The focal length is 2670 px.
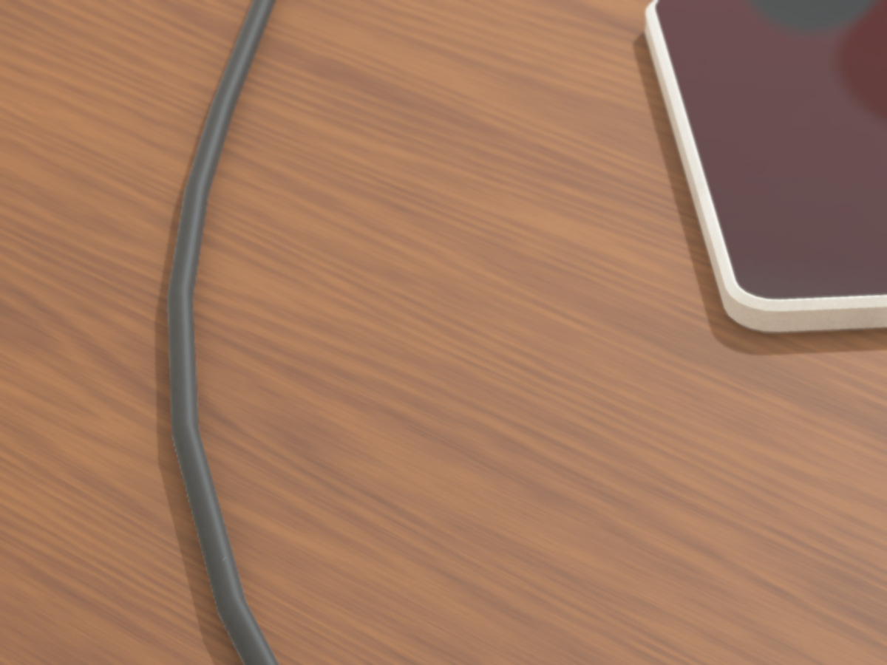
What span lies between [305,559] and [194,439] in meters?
0.038

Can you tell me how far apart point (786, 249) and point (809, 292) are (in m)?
0.017

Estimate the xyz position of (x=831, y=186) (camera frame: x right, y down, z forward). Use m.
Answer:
(0.085, -0.032, 0.584)

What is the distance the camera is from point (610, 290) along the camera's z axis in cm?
56.4

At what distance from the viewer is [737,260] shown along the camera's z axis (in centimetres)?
55.9

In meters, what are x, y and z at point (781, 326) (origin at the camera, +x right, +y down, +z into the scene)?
(0.069, -0.001, 0.548)

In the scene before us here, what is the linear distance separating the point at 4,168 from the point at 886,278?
0.202 m

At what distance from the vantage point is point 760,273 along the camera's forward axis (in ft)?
1.818

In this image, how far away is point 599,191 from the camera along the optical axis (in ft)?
1.963

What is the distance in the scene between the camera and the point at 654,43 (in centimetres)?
64.4

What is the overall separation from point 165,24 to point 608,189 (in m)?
0.134

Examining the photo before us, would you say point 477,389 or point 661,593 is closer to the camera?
point 661,593

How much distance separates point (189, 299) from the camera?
1.817 feet

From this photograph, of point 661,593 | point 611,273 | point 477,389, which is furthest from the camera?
point 611,273

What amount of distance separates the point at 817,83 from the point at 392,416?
15.6cm

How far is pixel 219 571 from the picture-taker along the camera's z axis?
0.478m

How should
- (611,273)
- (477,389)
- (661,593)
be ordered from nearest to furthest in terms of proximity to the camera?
(661,593)
(477,389)
(611,273)

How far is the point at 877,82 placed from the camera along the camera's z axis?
62.3cm

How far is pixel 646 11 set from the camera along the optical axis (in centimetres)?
65.8

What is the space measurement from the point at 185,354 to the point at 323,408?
3.1 cm

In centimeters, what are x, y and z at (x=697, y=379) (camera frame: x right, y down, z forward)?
(5.1, 0.9, 53.7)

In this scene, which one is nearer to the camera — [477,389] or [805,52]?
[477,389]
